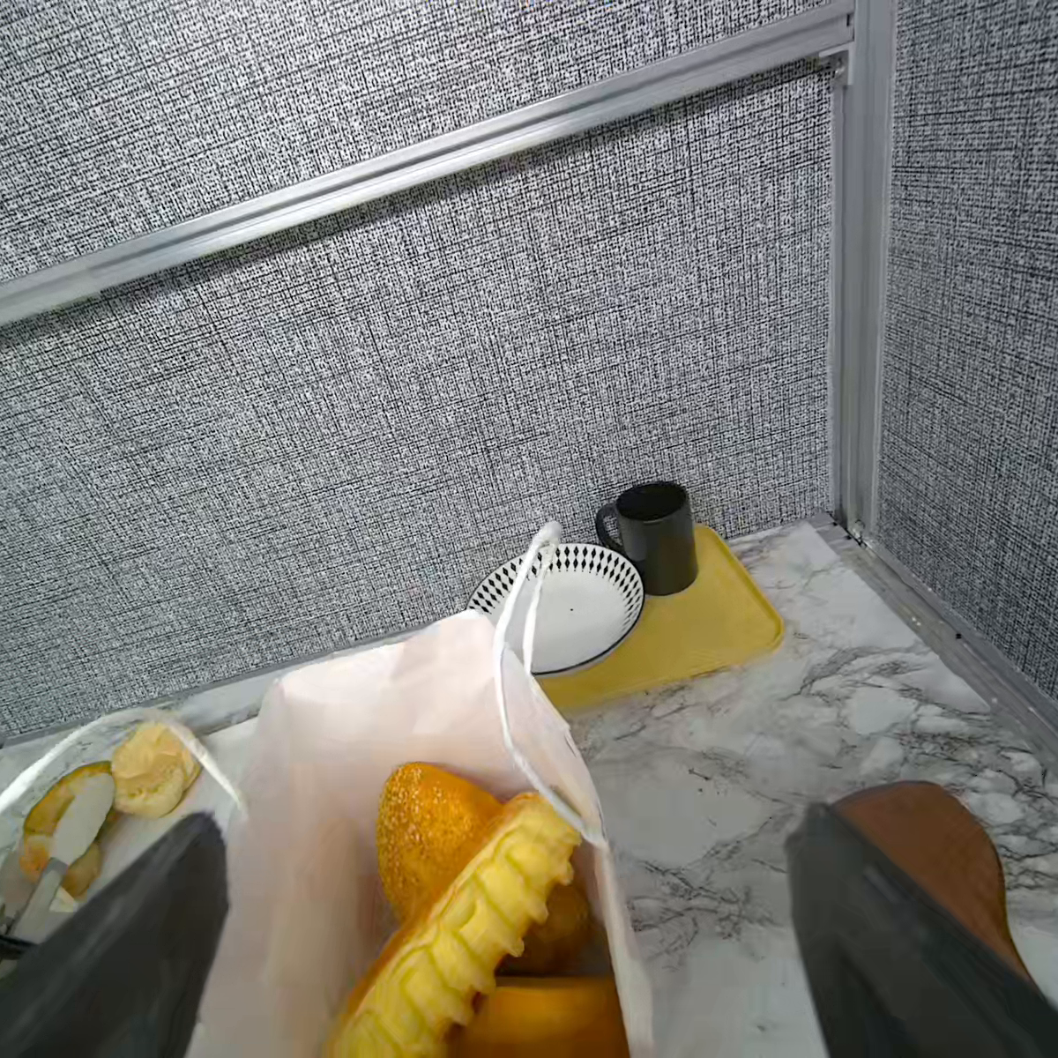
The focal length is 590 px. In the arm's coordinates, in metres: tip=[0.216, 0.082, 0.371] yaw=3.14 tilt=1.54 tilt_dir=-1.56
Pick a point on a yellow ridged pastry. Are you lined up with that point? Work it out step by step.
Yellow ridged pastry: pixel (439, 960)
Going straight down, the gripper lands: below the picture
Offset right in the picture: about -0.082 m
Offset up in the picture: about 0.080 m
Picture right, in the arm's axes = (cos(yaw), sin(yaw)) = (cos(3.14), sin(3.14)) = (-1.000, 0.002)
Picture up, in the arm's axes = (-sin(yaw), cos(yaw)) = (-0.002, -1.000)
Move = offset right * picture right + offset up * picture up = -0.082 * (-1.000, 0.002) + 0.080 * (-0.002, -1.000) = (0.082, -0.080) m
Target = tip + move = (0.216, 0.082) + (0.082, -0.080) = (0.298, 0.002) m
Distance to move = sqrt(0.082^2 + (-0.080)^2) = 0.115 m
Lined up (within 0.02 m)? 0.115 >= 0.02, so no
